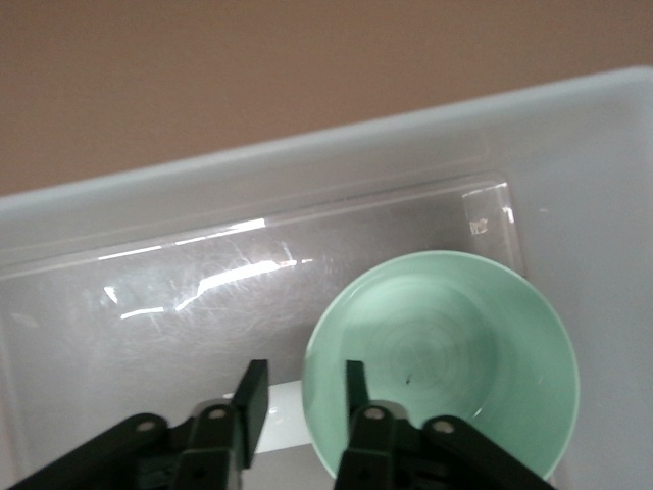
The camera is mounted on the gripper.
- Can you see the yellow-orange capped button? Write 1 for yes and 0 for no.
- 0
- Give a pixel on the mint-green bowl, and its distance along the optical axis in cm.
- (449, 358), 21.6 cm
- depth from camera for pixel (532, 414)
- Measured from the camera, pixel (532, 414) is 18.6 cm away.
